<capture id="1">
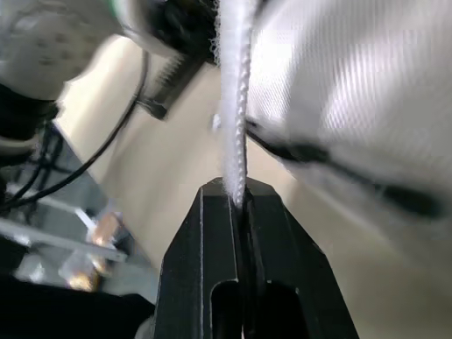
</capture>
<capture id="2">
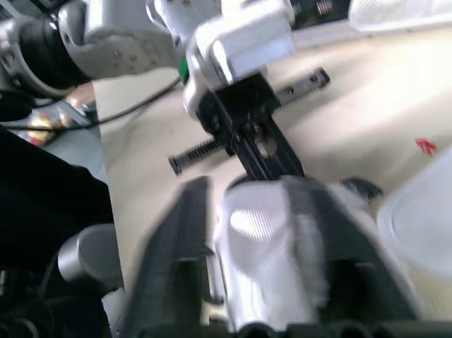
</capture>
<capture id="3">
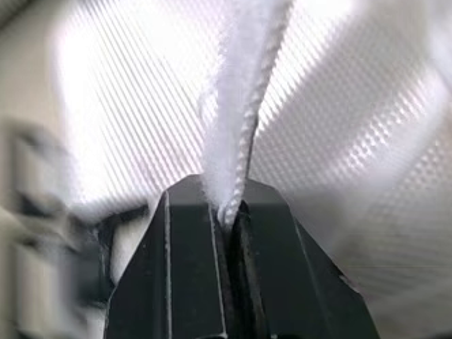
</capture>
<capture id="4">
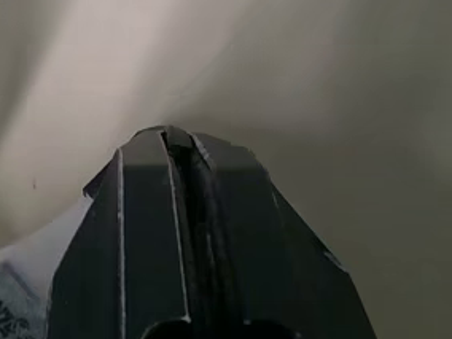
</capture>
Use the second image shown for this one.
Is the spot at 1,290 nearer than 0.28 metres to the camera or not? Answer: nope
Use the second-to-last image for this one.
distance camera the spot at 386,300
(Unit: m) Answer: Roughly 0.103 metres from the viewpoint.
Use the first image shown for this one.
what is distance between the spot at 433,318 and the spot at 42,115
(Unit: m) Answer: That's roughly 0.241 metres.
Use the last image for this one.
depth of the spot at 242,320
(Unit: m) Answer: 0.062 metres from the camera.
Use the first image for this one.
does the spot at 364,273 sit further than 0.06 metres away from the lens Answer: yep
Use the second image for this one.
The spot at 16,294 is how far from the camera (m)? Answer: Close to 0.430 metres.
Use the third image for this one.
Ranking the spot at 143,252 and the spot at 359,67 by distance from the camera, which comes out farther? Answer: That's the spot at 359,67.
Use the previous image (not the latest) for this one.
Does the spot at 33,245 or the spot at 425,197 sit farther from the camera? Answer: Probably the spot at 33,245.
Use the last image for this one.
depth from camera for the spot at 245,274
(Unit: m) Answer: Approximately 0.065 metres.
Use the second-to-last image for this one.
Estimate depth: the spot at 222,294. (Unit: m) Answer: The depth is 0.064 metres.
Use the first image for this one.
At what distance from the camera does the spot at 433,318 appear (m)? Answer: The depth is 0.099 metres.
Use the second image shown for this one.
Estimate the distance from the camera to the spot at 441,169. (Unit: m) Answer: I'd say 0.183 metres.
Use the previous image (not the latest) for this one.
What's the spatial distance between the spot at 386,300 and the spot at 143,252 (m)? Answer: I get 0.054 metres.
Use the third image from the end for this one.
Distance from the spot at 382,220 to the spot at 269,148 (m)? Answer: I get 0.089 metres.
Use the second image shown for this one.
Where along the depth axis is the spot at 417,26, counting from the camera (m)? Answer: The spot at 417,26 sits about 0.233 metres away.
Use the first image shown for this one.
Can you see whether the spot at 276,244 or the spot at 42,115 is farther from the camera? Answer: I'd go with the spot at 42,115.
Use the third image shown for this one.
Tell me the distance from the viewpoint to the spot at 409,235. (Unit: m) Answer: The depth is 0.103 metres.
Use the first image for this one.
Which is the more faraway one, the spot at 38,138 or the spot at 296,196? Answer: Farther: the spot at 38,138
